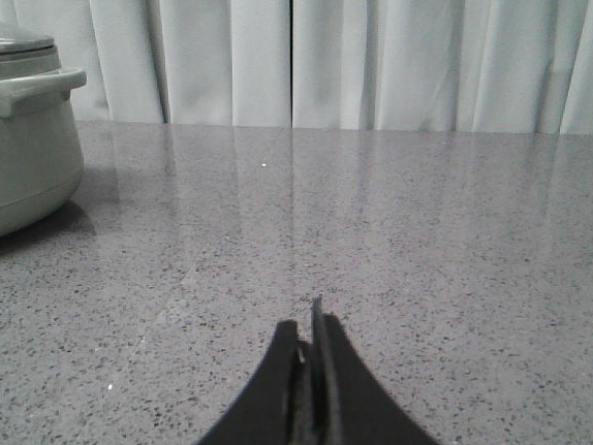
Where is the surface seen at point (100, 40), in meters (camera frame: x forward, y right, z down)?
(0.741, -0.283, -0.263)

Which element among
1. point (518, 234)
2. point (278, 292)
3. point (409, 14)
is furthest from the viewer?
point (409, 14)

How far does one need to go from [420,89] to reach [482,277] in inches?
17.65

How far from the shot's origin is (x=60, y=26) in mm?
743

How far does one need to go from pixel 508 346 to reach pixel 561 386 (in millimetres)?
34

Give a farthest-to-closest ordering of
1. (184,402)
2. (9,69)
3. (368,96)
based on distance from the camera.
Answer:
(368,96)
(9,69)
(184,402)

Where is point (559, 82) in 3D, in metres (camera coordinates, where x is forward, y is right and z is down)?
(0.708, 0.365, -0.195)

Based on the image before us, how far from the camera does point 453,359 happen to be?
265 millimetres

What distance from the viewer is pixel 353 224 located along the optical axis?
430mm

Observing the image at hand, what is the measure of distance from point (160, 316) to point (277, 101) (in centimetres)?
51.8

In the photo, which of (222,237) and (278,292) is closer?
(278,292)

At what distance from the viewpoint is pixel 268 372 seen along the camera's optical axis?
0.09m

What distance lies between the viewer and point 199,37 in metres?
0.74

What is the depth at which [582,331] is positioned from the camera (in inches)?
11.34

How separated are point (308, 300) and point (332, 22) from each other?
0.51m

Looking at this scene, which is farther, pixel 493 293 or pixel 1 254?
pixel 1 254

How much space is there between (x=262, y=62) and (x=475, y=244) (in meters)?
0.46

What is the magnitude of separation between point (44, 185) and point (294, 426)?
0.37m

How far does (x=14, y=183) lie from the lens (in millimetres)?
366

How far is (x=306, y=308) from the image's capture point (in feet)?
1.01

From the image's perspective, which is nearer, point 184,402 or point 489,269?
point 184,402

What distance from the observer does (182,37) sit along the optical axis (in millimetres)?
734

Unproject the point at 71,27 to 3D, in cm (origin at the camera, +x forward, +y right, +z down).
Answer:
(74.4, -32.6, -28.3)
